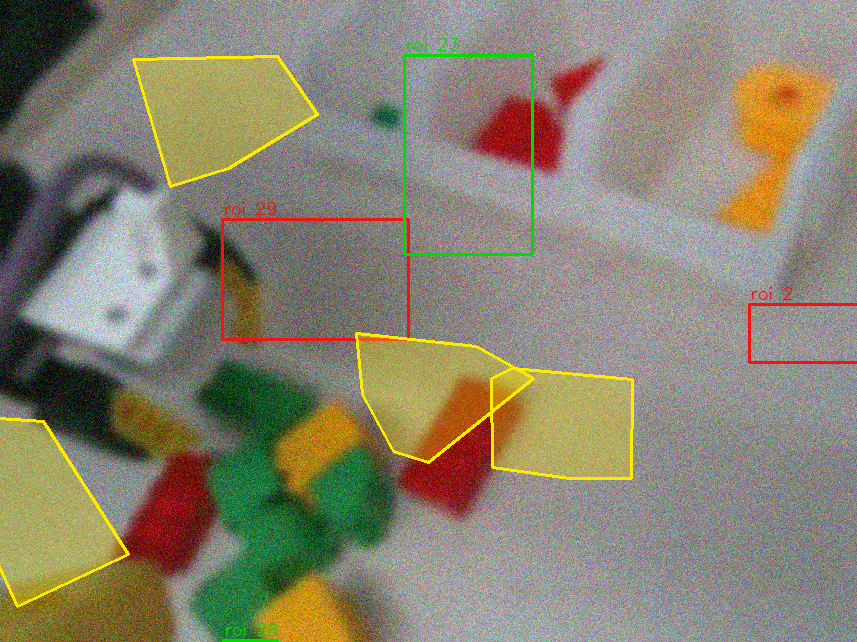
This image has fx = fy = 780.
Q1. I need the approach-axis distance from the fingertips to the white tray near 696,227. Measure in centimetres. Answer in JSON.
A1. {"answer_cm": 29.2}

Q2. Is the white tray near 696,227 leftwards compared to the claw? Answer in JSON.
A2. {"answer": false}

